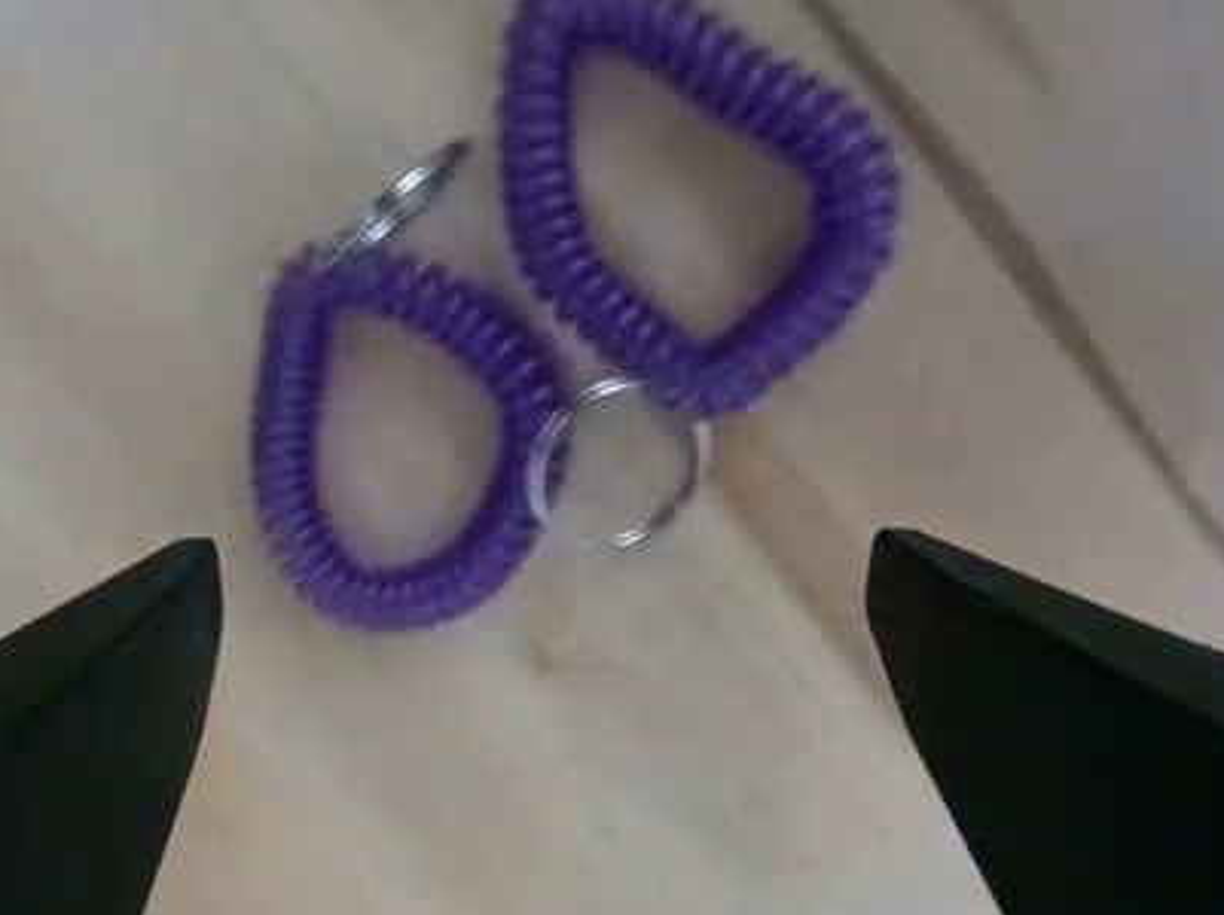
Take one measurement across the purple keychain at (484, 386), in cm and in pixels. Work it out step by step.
True span ~ 9.6 cm
Edge pixels: (301, 593), (775, 59)
Span in the image = sqrt((775 - 301)**2 + (593 - 59)**2) = 714 px
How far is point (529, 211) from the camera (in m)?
0.125
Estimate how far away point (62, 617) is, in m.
0.085
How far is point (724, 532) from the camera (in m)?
0.133
